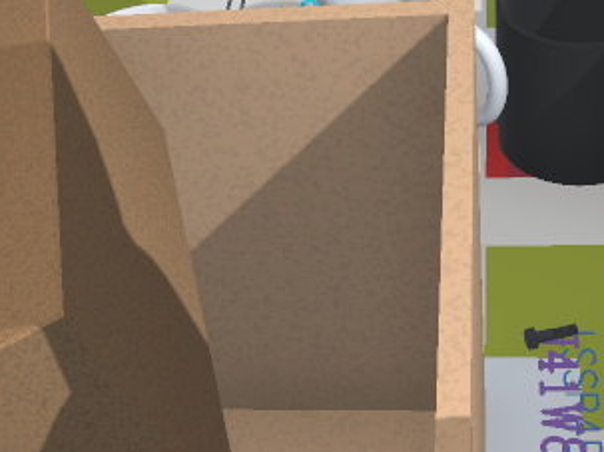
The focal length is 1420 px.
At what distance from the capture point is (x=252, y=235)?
584 millimetres

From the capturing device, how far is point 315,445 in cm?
64.2

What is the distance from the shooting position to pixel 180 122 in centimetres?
54.6

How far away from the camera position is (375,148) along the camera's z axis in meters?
0.546

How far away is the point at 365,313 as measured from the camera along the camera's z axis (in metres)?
0.609

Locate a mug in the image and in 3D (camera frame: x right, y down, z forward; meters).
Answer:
(579, 88), at (0.137, -0.068, 0.712)

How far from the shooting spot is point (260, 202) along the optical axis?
22.46 inches

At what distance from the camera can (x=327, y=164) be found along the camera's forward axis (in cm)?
55.4
